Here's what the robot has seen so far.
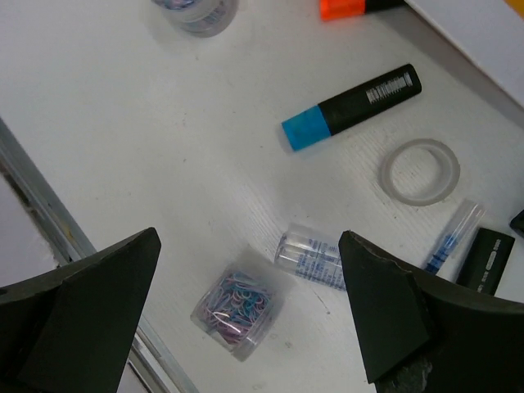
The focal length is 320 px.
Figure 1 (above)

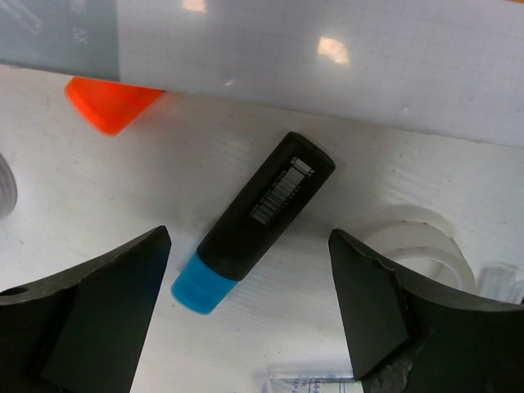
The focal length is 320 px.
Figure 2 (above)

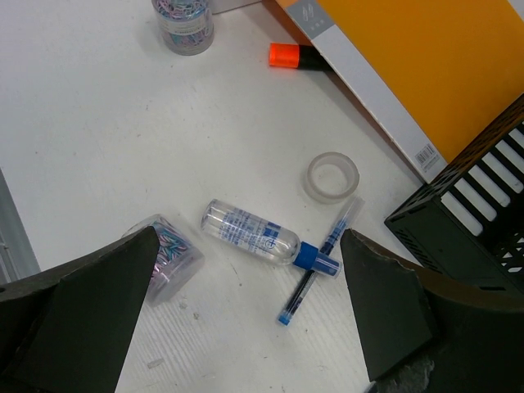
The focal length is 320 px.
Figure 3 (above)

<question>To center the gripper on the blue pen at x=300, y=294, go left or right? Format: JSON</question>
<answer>{"answer": "right"}</answer>
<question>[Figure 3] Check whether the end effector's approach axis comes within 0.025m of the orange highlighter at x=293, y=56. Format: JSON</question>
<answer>{"answer": false}</answer>
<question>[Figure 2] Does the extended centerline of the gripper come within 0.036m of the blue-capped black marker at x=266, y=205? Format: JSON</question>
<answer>{"answer": true}</answer>
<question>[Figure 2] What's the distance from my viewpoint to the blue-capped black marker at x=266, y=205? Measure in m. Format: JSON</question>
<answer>{"answer_m": 0.134}</answer>
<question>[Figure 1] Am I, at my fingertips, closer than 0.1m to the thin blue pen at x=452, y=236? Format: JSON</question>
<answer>{"answer": false}</answer>
